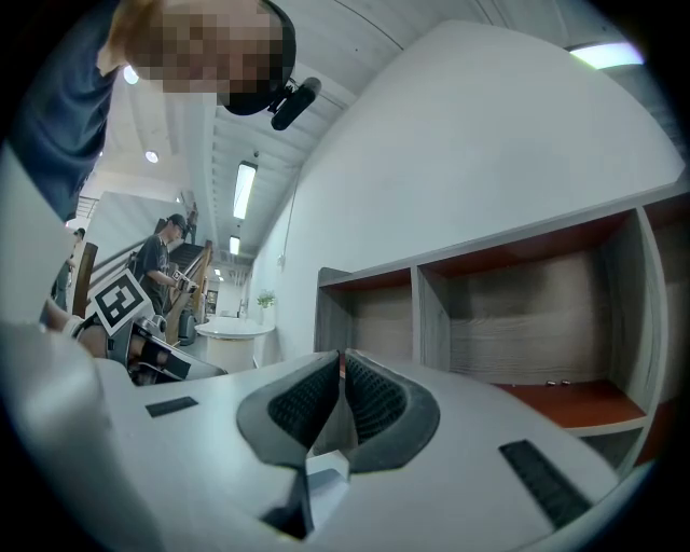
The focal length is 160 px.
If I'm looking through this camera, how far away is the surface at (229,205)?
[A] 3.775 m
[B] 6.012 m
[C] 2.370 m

[C]

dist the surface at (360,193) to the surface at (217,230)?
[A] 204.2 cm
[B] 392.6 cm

[B]

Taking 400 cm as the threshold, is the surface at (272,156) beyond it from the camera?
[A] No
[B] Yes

[A]

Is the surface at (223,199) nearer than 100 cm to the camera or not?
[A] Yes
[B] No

[B]

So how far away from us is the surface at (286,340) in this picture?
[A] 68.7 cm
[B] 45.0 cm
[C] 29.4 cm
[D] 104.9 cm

[D]

